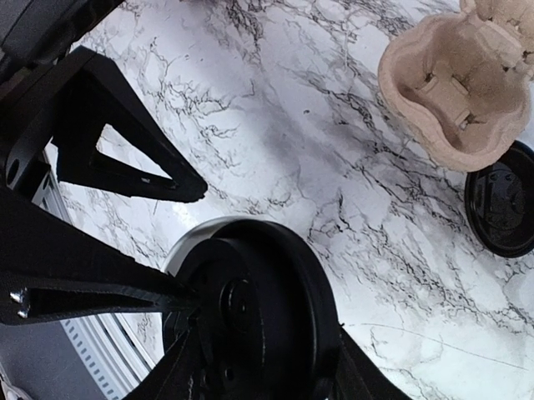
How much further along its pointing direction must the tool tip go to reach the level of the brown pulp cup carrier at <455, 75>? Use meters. 0.144 meters.
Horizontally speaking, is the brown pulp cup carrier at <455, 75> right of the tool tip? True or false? True.
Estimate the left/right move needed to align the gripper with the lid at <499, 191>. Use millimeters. 190 millimeters right.
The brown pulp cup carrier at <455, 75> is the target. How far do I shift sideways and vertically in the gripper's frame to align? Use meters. 0.157 meters right and 0.097 meters up.
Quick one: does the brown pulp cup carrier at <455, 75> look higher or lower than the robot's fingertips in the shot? Higher.
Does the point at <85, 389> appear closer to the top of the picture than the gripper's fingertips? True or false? False.
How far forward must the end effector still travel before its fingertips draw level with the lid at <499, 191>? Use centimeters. 9.7 centimeters.
